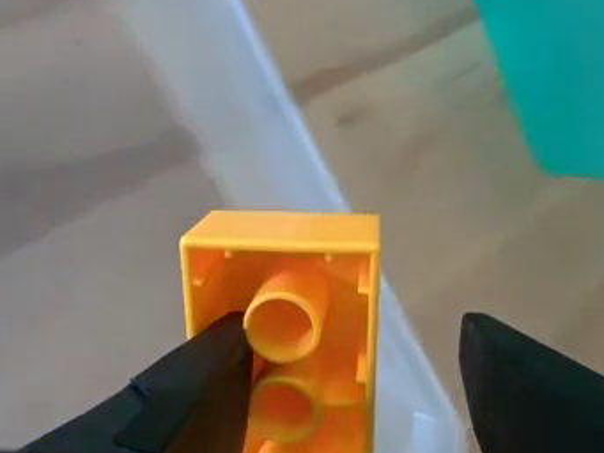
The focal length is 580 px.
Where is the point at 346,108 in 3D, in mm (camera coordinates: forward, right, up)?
(216, 17, 44)

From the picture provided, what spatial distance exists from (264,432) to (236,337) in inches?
0.77

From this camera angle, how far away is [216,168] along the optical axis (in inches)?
7.71

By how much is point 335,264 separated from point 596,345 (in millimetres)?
225

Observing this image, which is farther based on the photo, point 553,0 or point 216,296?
point 553,0

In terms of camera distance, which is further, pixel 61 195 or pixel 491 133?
pixel 491 133

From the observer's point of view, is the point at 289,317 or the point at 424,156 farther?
the point at 424,156

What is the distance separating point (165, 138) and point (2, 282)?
0.07 meters

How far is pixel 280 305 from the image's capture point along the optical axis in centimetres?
9.4

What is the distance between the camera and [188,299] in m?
0.10

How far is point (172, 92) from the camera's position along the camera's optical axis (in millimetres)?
190

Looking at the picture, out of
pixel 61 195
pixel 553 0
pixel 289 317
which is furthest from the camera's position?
pixel 553 0

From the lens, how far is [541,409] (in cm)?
7.5

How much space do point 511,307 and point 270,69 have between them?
14.4cm

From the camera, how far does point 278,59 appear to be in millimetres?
206

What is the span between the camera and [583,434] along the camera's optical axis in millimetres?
66

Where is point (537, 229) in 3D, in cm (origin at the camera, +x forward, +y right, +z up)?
(25.4, 10.5, -0.1)

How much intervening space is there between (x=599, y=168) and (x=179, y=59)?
0.16m

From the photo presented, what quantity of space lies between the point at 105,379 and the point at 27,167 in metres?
0.07

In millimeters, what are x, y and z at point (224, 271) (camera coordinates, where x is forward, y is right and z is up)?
(100, -14, -8)

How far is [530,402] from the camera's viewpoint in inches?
3.09

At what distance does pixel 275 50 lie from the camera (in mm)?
206

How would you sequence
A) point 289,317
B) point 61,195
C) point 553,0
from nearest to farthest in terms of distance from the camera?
1. point 289,317
2. point 61,195
3. point 553,0
